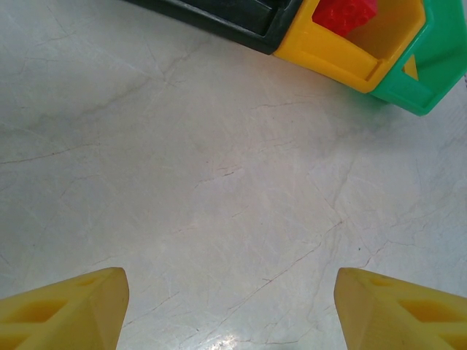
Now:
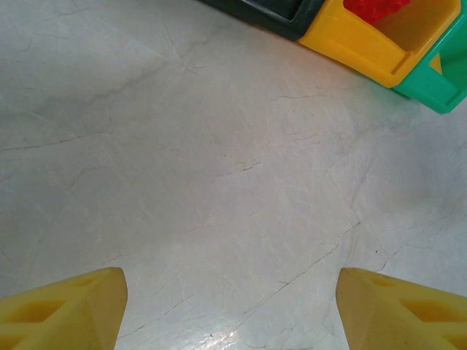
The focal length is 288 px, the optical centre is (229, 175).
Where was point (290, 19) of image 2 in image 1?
[262, 35]
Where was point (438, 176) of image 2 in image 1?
[420, 175]
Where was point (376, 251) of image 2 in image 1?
[359, 248]
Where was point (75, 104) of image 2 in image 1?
[65, 120]
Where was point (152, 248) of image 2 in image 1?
[139, 249]
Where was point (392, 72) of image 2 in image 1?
[366, 79]
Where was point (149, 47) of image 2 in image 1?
[132, 65]
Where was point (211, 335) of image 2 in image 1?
[197, 330]
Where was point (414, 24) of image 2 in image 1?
[384, 34]
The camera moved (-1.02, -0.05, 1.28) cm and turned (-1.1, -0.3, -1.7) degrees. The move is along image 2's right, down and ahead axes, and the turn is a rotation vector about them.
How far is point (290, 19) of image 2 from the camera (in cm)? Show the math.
Match in image 1: (262, 35)
Lens distortion: small
Corrected for the turn = (262, 35) rotated by (1.1, 0.3, 1.7) degrees = (268, 29)
Shift in x = 268 - 290 = -22 px
Pixels from centre = 268 - 229 = 39 px
Depth = (focal length · move right - pixels from centre · move ahead) / shift = (288 · (-1.02) - 39 · 1.28) / (-22) = (-293.76 - 49.92) / (-22) = -343.68 / (-22) = 15.6 cm
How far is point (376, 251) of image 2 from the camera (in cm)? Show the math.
Match in image 1: (359, 248)
Lens distortion: small
Corrected for the turn = (359, 248) rotated by (1.1, 0.3, 1.7) degrees = (358, 246)
Shift in x = 358 - 376 = -18 px
Pixels from centre = 358 - 229 = 129 px
Depth = (focal length · move right - pixels from centre · move ahead) / shift = (288 · (-1.02) - 129 · 1.28) / (-18) = (-293.76 - 165.12) / (-18) = -458.88 / (-18) = 25.5 cm
